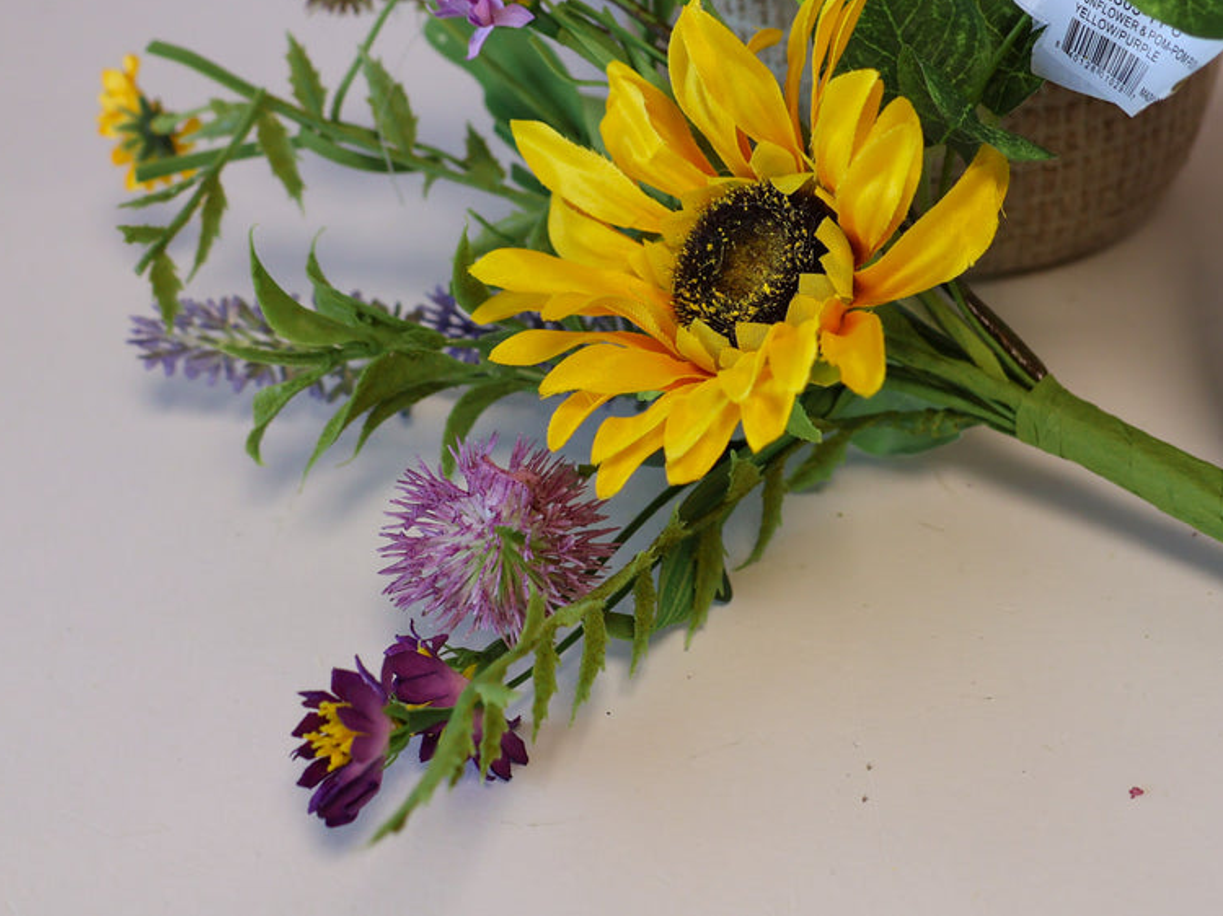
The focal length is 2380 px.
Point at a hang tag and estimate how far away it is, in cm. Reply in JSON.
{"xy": [1103, 36], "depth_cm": 49.1}
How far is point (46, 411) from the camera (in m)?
0.609
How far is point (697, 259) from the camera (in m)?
0.502
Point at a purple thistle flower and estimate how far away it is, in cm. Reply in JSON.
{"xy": [493, 538], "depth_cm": 49.6}
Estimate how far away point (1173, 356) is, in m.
0.602
